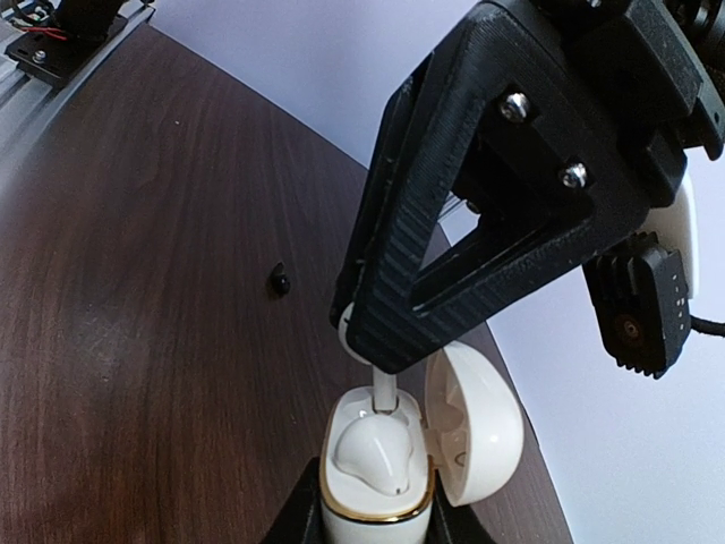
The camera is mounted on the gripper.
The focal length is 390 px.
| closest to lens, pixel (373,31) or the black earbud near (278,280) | black earbud near (278,280) |
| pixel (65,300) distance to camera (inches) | 6 |
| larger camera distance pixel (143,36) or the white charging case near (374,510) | pixel (143,36) |
